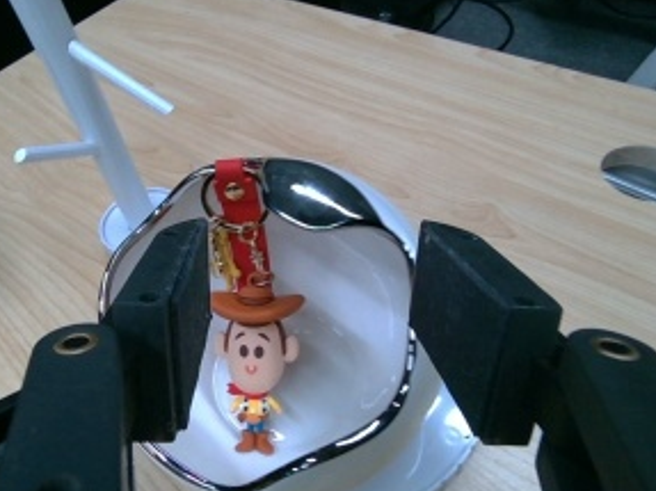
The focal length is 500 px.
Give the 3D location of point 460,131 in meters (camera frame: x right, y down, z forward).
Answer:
(0.092, -0.081, 0.362)

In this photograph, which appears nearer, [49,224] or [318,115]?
[49,224]

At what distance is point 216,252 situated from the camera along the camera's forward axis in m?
0.216

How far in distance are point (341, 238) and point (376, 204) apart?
0.016 m

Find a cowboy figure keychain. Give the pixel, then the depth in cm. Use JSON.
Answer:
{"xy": [250, 373], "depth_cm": 20.0}

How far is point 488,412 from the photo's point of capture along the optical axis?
0.081m

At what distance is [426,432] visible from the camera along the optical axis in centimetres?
22.3

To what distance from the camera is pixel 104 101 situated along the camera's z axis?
244 millimetres

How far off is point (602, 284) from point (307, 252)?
0.170 metres

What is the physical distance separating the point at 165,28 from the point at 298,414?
0.433m

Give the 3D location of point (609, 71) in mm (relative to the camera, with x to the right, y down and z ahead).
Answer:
(728, -455, 1379)

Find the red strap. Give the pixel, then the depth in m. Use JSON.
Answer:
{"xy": [236, 195], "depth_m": 0.205}

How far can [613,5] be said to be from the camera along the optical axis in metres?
1.564

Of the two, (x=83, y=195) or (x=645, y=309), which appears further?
(x=83, y=195)

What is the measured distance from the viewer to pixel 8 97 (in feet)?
1.450

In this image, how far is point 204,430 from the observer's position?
211 mm

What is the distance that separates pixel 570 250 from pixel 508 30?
144.7 centimetres

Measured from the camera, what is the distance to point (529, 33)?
1.513 metres

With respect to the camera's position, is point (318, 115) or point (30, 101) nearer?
point (318, 115)
